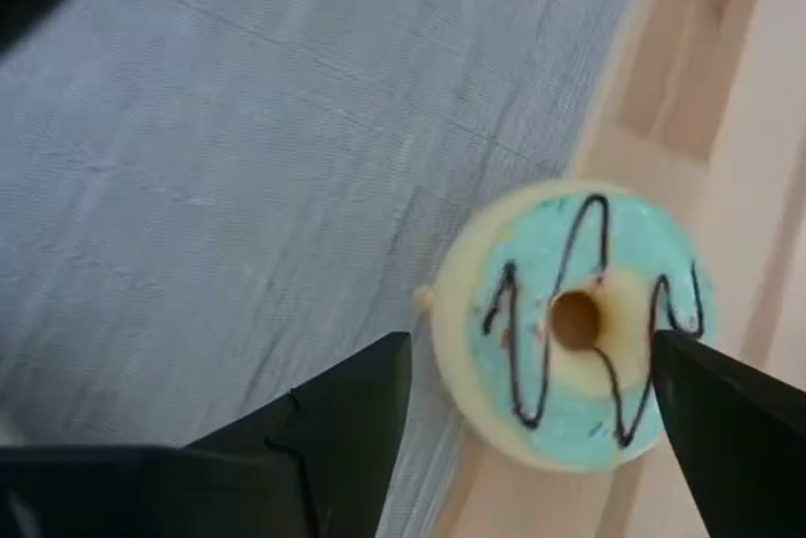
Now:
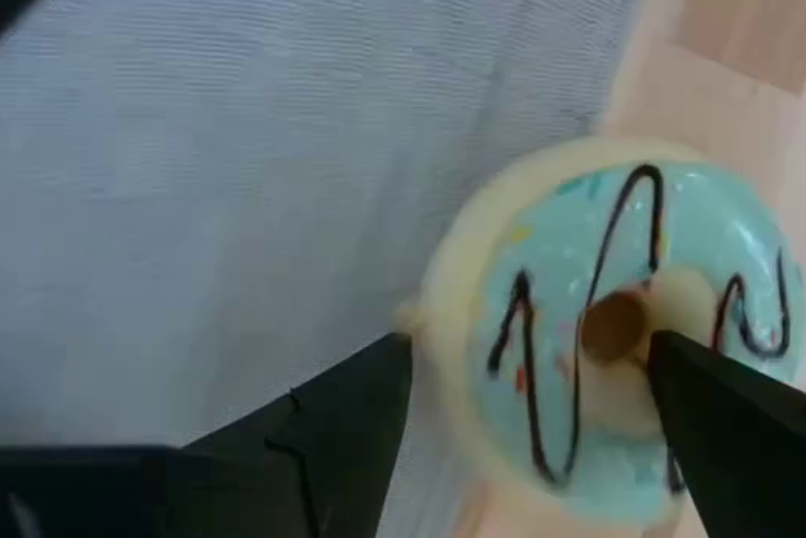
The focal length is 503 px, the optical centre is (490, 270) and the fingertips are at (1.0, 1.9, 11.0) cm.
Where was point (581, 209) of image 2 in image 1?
[552, 222]
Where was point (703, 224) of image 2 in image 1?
[637, 237]
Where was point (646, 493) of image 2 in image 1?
[598, 441]
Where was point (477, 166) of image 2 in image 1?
[477, 200]
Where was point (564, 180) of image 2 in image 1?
[540, 200]
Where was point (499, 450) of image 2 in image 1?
[488, 395]
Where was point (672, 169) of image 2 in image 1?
[615, 197]
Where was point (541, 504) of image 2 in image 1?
[517, 448]
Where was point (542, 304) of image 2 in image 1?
[523, 286]
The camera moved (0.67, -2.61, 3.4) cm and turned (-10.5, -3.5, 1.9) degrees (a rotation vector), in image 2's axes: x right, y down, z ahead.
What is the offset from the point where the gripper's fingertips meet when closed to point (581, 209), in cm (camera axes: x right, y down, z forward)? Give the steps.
Match in image 1: (552, 222)
Lens distortion: small
With the camera's turn undone = (552, 222) rotated by (10.5, 3.5, -1.9) degrees = (583, 123)
Parallax in y = 123 - 209 = -86 px
Pixels from centre = 123 - 270 = -147 px
Depth = (focal length * move down - pixels from centre * move ahead) / parallax = (503 * (-2.61) - (-147) * 3.4) / (-86) = (-1312.83 - (-499.8)) / (-86) = -813.03 / (-86) = 9.5 cm
Right of the camera = (x - centre x) * depth / focal length = (581 - 490) * 9.5 / 503 = 1.7 cm
Down from the camera = (y - centre y) * depth / focal length = (209 - 270) * 9.5 / 503 = -1.2 cm
Offset = (right, down, depth) - fingertips = (1.7, -1.2, 9.5) - (1.0, 1.9, 11.0) = (0.7, -3.1, -1.5) cm
If I closed now, would that point be between the fingertips? no
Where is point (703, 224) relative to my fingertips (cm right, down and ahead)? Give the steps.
Match in image 1: (637, 237)
Lens distortion: small
With the camera's turn undone = (637, 237) rotated by (10.5, 3.5, -1.9) degrees = (673, 135)
Parallax in y = 135 - 224 = -89 px
Pixels from centre = 135 - 270 = -135 px
Depth = (focal length * move down - pixels from centre * move ahead) / parallax = (503 * (-2.61) - (-135) * 3.4) / (-89) = (-1312.83 - (-459)) / (-89) = -853.83 / (-89) = 9.6 cm
Right of the camera = (x - centre x) * depth / focal length = (703 - 490) * 9.6 / 503 = 4.1 cm
Down from the camera = (y - centre y) * depth / focal length = (224 - 270) * 9.6 / 503 = -0.9 cm
Offset = (right, down, depth) - fingertips = (4.1, -0.9, 9.6) - (1.0, 1.9, 11.0) = (3.1, -2.8, -1.4) cm
If I closed now, would that point be between the fingertips? no
